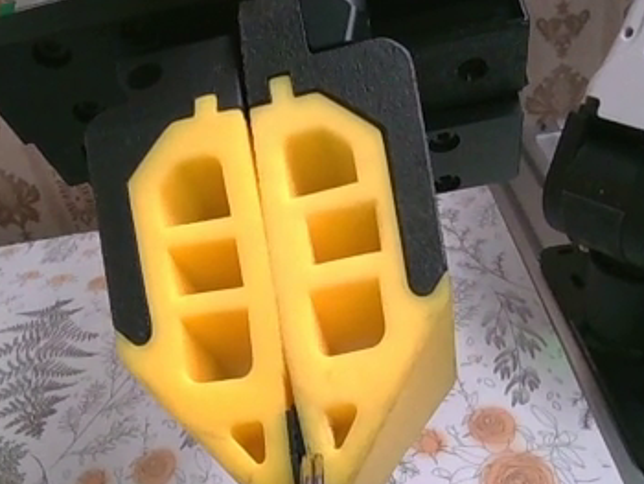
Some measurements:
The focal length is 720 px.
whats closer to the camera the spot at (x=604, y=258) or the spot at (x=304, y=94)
the spot at (x=304, y=94)
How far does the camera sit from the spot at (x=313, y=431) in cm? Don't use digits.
ten centimetres
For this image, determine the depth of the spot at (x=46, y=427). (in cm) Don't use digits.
forty-seven centimetres
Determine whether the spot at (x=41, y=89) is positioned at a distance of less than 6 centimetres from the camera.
no
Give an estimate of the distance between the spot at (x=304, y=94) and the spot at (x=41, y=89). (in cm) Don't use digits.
five centimetres
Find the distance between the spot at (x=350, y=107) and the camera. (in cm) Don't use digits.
eleven centimetres
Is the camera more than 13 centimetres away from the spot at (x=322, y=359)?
no
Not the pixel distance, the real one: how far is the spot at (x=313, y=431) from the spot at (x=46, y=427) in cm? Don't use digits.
forty-three centimetres
